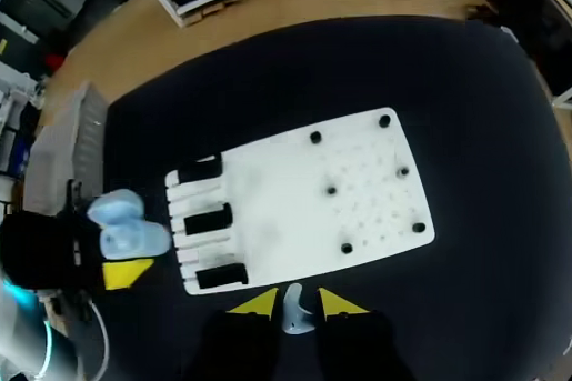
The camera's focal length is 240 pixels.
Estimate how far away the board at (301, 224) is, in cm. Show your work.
Physical size ≈ 16.3 cm
Endpoints: (278, 133), (314, 275)
Apparent size = √((314 - 278)² + (275 - 133)²) = 146 px
Distance = focal length · physical size / apparent size = 240 · 16.3 / 146 = 26.8 cm
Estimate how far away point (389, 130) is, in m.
0.248
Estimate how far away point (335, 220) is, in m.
0.244
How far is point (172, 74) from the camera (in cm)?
29.7
